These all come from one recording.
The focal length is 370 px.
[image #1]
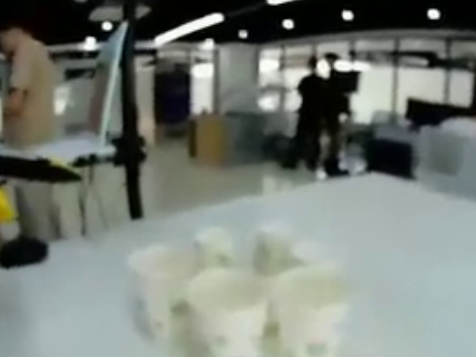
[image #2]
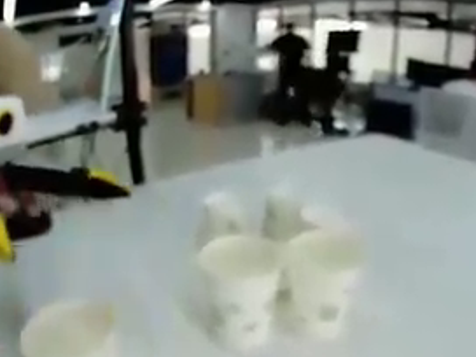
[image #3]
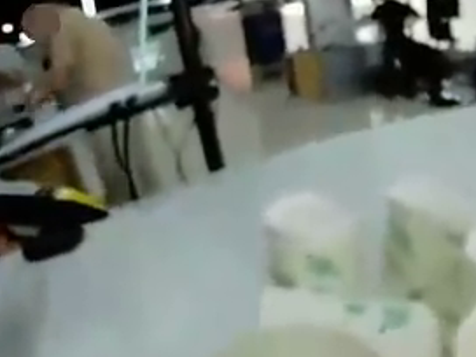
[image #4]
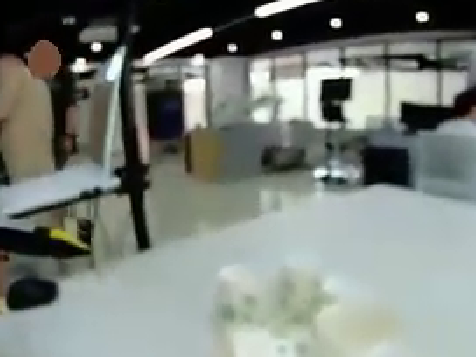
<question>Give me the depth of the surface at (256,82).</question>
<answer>That's 228.9 inches.</answer>
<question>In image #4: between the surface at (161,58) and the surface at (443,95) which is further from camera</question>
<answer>I think the surface at (161,58).</answer>
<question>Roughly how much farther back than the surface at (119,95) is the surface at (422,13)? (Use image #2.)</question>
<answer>The surface at (422,13) is farther by 149.1 inches.</answer>
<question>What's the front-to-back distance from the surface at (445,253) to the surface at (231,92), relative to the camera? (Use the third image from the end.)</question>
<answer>189.8 inches.</answer>
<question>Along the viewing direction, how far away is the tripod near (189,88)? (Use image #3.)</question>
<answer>Depth: 25.6 inches.</answer>
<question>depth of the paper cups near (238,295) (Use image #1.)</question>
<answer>Estimated at 11.9 inches.</answer>
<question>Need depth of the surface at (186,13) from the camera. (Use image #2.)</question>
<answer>The camera is 218.2 inches from the surface at (186,13).</answer>
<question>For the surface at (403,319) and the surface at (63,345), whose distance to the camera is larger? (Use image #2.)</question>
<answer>Probably the surface at (403,319).</answer>
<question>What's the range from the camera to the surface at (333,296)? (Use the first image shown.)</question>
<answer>Close to 11.7 inches.</answer>
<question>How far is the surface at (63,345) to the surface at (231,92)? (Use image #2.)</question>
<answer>Approximately 206.7 inches.</answer>
